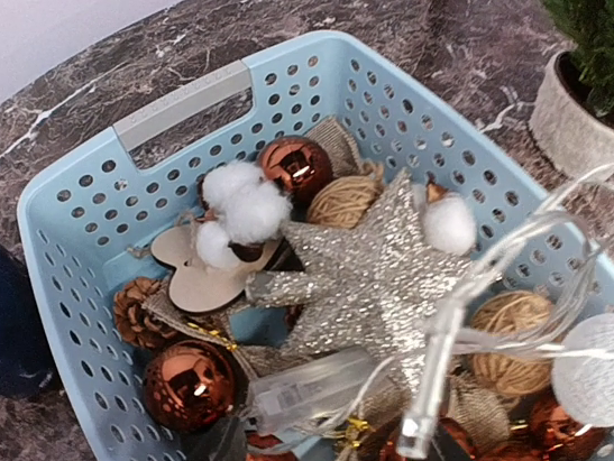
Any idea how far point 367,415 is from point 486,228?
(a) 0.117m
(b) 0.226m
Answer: (a)
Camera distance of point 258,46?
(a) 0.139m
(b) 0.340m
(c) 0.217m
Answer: (b)
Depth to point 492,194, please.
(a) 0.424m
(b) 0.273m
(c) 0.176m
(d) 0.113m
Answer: (c)
